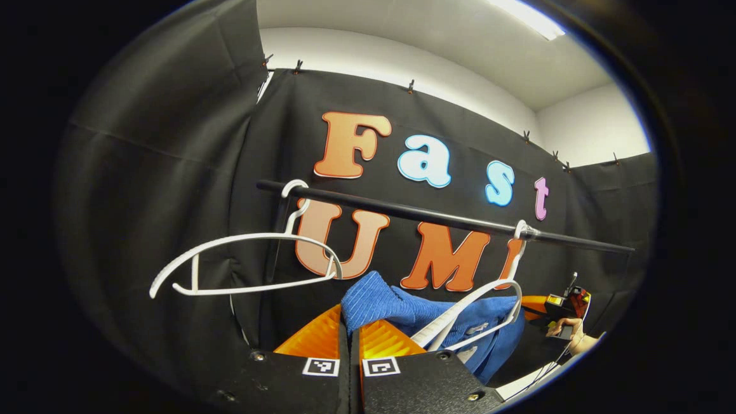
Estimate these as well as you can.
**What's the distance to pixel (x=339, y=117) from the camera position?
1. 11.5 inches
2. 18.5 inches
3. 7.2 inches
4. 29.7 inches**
4

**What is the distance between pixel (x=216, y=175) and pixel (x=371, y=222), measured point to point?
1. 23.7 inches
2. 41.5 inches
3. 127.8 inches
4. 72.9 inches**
1

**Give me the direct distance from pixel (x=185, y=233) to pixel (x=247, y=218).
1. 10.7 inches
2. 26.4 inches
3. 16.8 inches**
1

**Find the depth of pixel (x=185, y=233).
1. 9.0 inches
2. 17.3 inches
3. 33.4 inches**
2

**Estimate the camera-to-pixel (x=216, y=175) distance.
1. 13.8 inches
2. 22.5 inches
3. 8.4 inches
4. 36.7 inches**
2

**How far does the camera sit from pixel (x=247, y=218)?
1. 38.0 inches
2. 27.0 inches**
2

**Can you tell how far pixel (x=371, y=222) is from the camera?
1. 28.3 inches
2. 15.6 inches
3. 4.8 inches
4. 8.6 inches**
1

